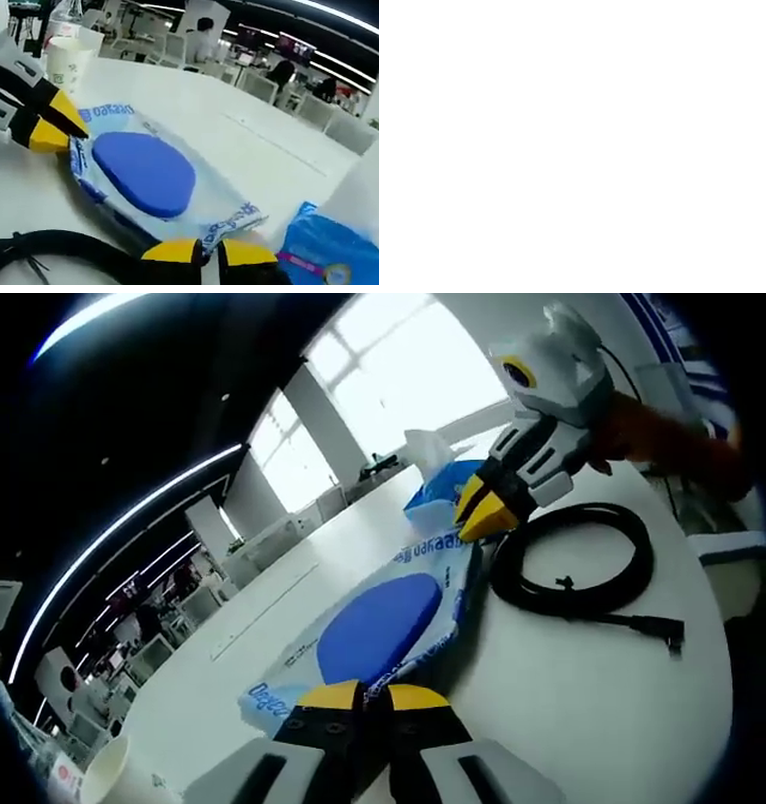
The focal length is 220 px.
(1) what depth is the blue tissue pack near (343, 276) at
Report lengths in metres.
Solution: About 0.090 metres
(2) What's the distance from my viewpoint to the paper cup near (64, 64)? Report lengths in metres.
Solution: About 0.253 metres
(3) Quick one: depth of the surface at (296, 205)? Report lengths in metres.
Solution: About 0.259 metres
(4) Estimate the distance that separates the paper cup near (64, 64) and the surface at (176, 179). Report lengths in metres.
Solution: About 0.216 metres
(5) How far is the surface at (354, 18) from me, looking through this camera? Report lengths in metres.
Solution: About 2.652 metres
(6) Is the surface at (344, 50) in excess of 1.6 metres from the lens?
Solution: Yep
(7) Depth of the surface at (185, 198) from the viewer? Report lengths in metres.
Solution: About 0.186 metres
